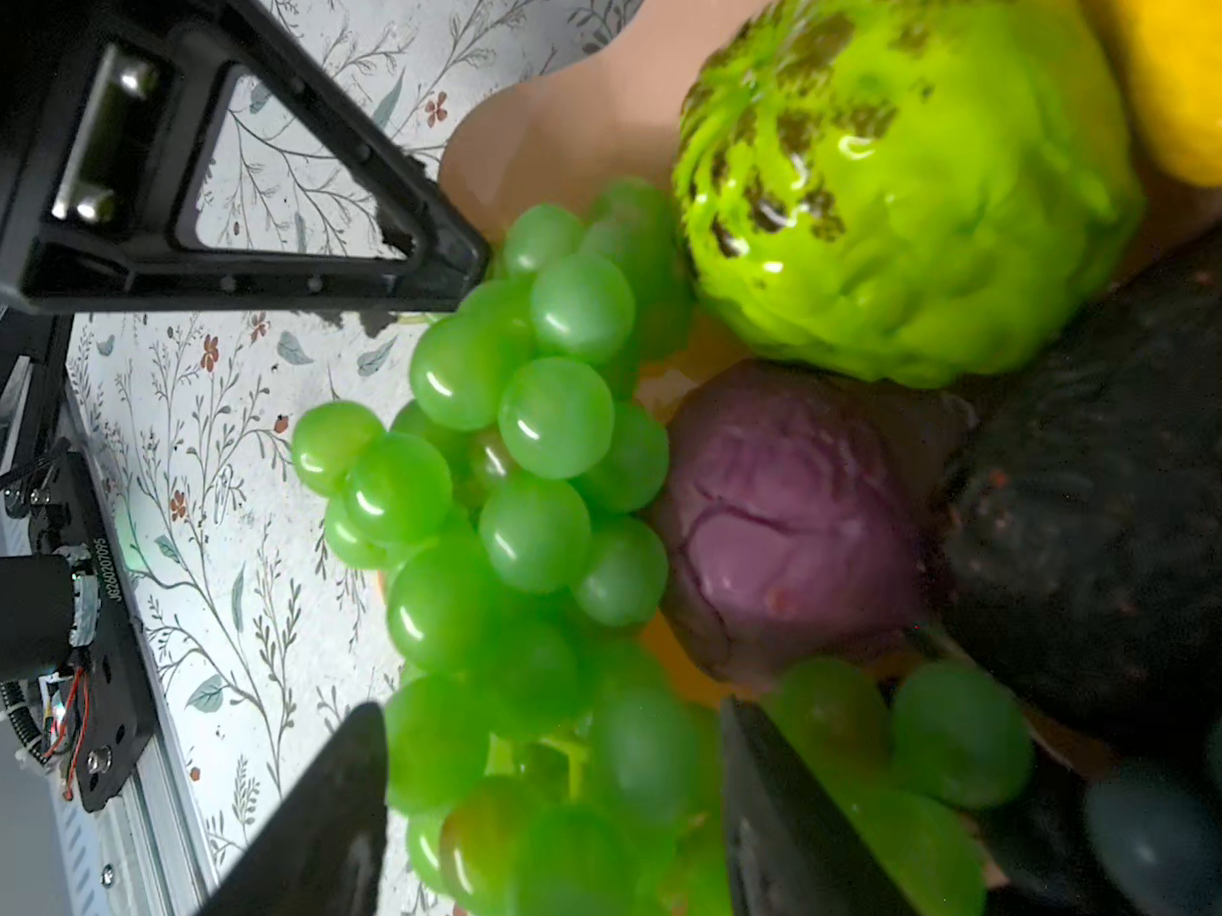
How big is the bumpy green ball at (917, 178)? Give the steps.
Physical size ≈ 6.5 cm
Edges: (766, 9), (1055, 333)
Size in the image = √((1055 - 766)² + (333 - 9)²) = 434 px
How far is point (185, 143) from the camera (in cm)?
12.5
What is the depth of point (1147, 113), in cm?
9.6
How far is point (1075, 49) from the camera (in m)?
0.089
